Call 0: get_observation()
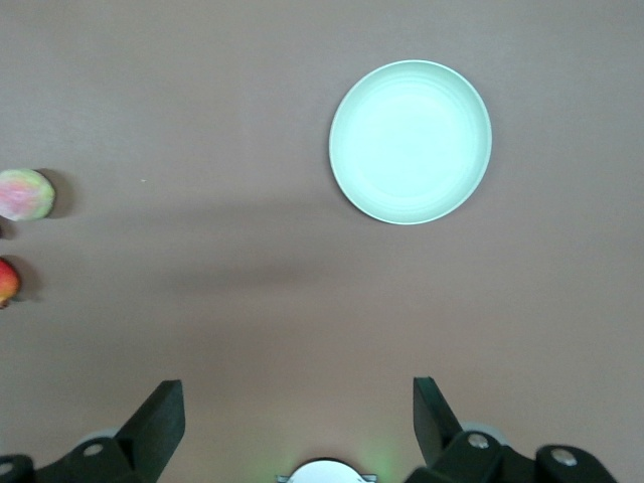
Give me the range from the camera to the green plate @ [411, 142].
22.2 inches.

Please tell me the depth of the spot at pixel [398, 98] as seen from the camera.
21.6 inches.

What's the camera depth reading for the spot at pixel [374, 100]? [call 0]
21.6 inches.

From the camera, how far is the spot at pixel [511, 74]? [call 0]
21.2 inches.

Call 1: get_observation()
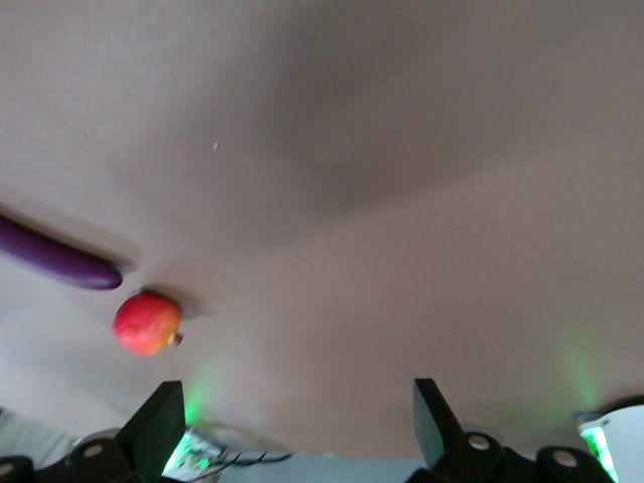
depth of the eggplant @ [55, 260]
17.4 inches.

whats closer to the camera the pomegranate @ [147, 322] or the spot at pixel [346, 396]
The pomegranate @ [147, 322].

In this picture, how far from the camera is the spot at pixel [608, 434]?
19.6 inches.

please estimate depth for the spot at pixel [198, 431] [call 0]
27.8 inches.

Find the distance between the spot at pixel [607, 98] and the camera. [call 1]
9.1 inches.

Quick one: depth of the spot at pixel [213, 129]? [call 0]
22.6 inches.

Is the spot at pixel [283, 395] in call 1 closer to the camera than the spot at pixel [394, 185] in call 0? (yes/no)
No.

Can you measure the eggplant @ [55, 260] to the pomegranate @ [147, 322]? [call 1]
4.9 inches.

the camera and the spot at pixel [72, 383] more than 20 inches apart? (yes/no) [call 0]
Yes.

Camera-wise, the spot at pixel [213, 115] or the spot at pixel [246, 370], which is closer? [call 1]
The spot at pixel [213, 115].

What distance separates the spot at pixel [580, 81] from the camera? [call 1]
9.0 inches.

